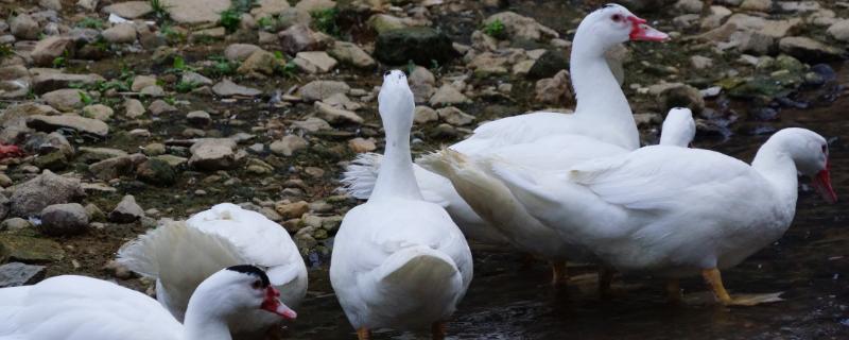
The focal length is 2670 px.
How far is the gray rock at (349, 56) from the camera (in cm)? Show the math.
Edges: (329, 46), (376, 64)
True size ~ 37.9 cm
Apparent size = sqrt((376 - 329)**2 + (64 - 46)**2) = 50 px
Distance from the camera = focal length * true size / apparent size = 2670 * 37.9 / 50 = 2023.9 cm
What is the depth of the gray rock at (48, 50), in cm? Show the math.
Edges: (33, 63), (69, 37)
True size ~ 32.0 cm
Apparent size = sqrt((69 - 33)**2 + (63 - 37)**2) = 44 px
Distance from the camera = focal length * true size / apparent size = 2670 * 32.0 / 44 = 1941.8 cm
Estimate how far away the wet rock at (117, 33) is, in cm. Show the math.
Edges: (101, 33), (136, 33)
True size ~ 26.7 cm
Apparent size = 136 - 101 = 35 px
Distance from the camera = focal length * true size / apparent size = 2670 * 26.7 / 35 = 2036.8 cm
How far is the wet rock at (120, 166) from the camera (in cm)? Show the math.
Edges: (89, 173), (146, 157)
True size ~ 34.0 cm
Apparent size = sqrt((146 - 89)**2 + (173 - 157)**2) = 59 px
Distance from the camera = focal length * true size / apparent size = 2670 * 34.0 / 59 = 1538.6 cm
